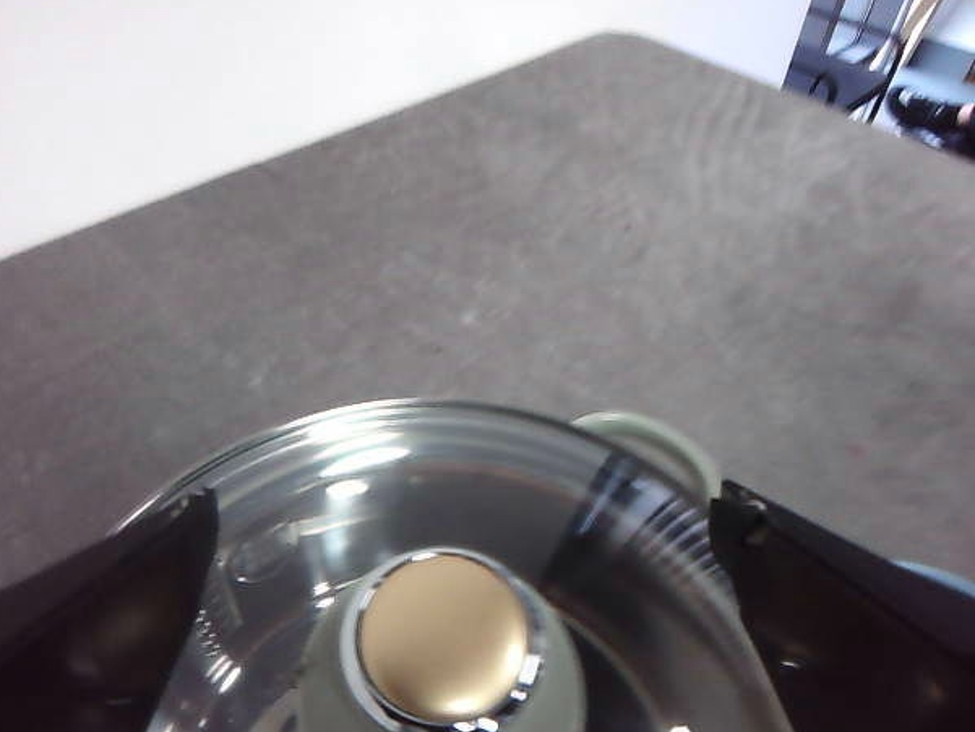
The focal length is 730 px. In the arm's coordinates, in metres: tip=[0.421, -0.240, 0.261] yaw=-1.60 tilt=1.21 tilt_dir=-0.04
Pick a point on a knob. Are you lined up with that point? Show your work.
Knob: at (442, 638)
Where the gripper would land, going straight down: (463, 662)
Error right in the image ≈ -0.004 m
Error up in the image ≈ 0.006 m
Image right, in the arm's axes = (cos(yaw), sin(yaw)) = (cos(-1.60), sin(-1.60)) = (-0.029, -1.000)
Image up, in the arm's axes = (-sin(yaw), cos(yaw)) = (1.000, -0.029)
Move = error right · image right + error up · image up = -0.004 · (-0.029, -1.000) + 0.006 · (1.000, -0.029) = (0.006, 0.004) m
Goal = tip + move = (0.421, -0.240) + (0.006, 0.004) = (0.427, -0.236) m
Distance to move = √(0.006² + 0.004²) = 0.007 m
Lined up (within 0.02 m)? 0.007 < 0.02, so yes
